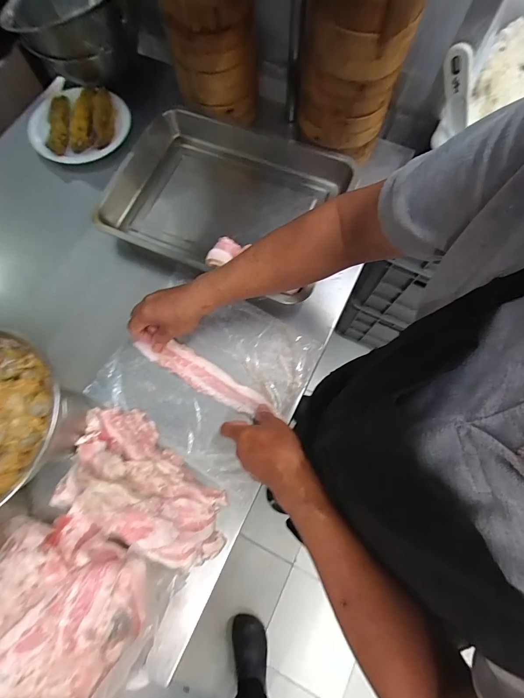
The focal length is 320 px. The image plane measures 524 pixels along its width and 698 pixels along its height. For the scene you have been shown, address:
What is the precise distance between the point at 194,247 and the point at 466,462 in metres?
0.505

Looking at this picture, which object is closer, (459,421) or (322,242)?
(459,421)

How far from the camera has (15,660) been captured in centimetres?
35.8

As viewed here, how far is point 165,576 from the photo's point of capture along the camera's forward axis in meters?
0.410

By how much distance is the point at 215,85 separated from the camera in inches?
21.28

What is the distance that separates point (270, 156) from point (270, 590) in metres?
1.343

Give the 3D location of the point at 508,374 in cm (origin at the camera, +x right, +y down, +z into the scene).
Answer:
(13.2, 1.3, 17.2)

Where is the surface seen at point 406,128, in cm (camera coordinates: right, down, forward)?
(28.0, -42.9, 62.6)

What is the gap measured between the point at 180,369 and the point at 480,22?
2.218 feet

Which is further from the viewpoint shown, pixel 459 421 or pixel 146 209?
pixel 146 209

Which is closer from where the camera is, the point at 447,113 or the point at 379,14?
the point at 379,14

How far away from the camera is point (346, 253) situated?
37.1 centimetres

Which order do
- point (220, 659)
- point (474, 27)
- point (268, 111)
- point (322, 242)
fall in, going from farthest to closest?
point (220, 659) > point (268, 111) > point (474, 27) > point (322, 242)

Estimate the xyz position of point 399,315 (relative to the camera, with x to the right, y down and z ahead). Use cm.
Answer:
(45.1, -11.2, 105.9)

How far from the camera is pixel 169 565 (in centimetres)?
40.6

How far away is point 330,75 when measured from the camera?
438mm

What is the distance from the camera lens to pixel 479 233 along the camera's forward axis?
0.231m

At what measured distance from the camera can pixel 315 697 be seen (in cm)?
109.1

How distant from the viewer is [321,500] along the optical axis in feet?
1.099

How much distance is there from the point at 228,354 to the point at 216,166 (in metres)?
0.366

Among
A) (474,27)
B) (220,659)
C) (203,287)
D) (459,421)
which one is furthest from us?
(220,659)

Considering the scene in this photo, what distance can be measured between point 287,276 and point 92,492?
359mm

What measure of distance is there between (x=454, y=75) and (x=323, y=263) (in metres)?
0.425
